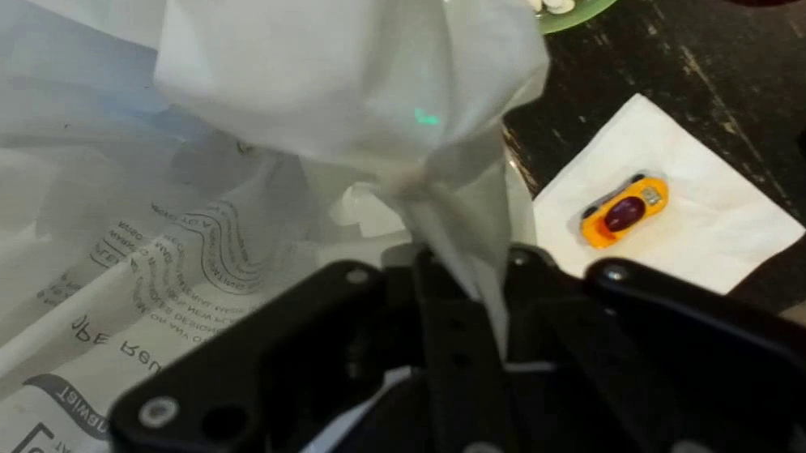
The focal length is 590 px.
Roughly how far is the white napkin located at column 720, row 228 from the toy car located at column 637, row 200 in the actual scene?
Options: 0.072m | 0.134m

0.072m

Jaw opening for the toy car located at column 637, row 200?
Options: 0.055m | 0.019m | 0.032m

0.032m

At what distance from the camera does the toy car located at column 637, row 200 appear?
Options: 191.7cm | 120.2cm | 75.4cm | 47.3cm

47.3cm

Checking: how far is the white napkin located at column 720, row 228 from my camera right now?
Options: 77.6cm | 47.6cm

47.6cm

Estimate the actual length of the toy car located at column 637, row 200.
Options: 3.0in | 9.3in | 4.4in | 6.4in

3.0in

